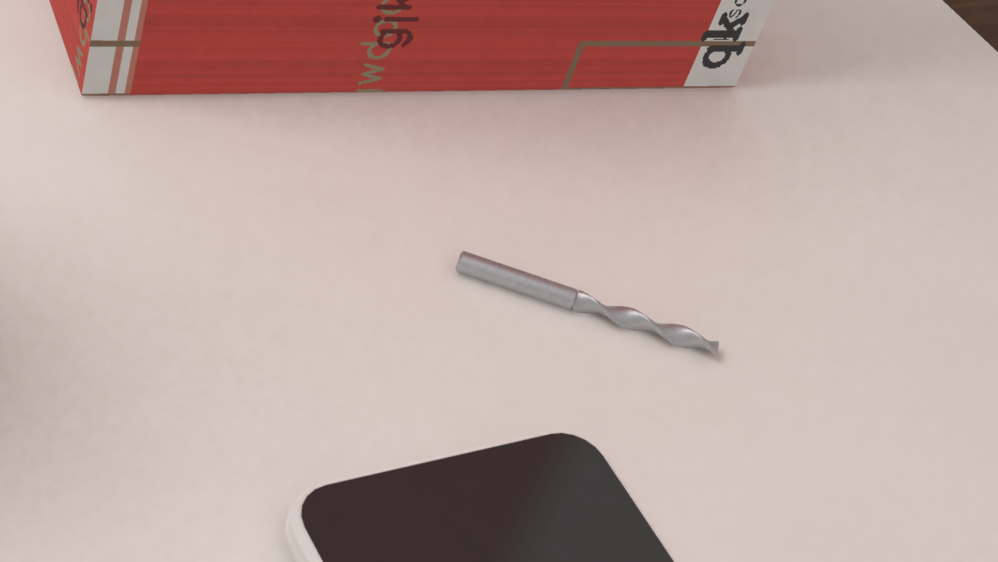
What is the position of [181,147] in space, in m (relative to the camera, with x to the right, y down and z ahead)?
(-0.078, -0.033, 0.447)

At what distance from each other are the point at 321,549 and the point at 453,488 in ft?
0.114

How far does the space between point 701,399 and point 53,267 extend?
0.154m

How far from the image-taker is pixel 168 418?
15.08 inches

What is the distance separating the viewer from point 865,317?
47.6 cm

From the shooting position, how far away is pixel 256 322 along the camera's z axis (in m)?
0.411

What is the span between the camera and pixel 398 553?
364mm

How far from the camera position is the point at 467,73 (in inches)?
19.41

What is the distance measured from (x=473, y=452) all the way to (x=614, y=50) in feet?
0.524

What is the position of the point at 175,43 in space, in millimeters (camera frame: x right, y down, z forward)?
(-80, -59, 449)

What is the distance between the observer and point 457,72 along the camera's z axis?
0.491 meters

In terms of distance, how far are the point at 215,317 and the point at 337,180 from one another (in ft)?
0.203

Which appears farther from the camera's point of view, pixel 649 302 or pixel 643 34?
pixel 643 34

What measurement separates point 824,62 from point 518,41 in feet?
0.393

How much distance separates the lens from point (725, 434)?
42.8 centimetres

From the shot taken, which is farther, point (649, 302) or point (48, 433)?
point (649, 302)

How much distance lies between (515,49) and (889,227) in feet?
0.381

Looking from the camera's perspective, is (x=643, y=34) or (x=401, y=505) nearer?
(x=401, y=505)

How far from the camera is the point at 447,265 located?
1.456 ft

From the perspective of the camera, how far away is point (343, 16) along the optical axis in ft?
1.517

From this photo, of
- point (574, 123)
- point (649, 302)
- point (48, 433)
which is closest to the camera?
point (48, 433)

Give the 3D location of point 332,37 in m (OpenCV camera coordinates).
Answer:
(-0.043, -0.062, 0.466)

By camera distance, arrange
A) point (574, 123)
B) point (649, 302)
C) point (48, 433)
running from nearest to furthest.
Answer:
point (48, 433) → point (649, 302) → point (574, 123)
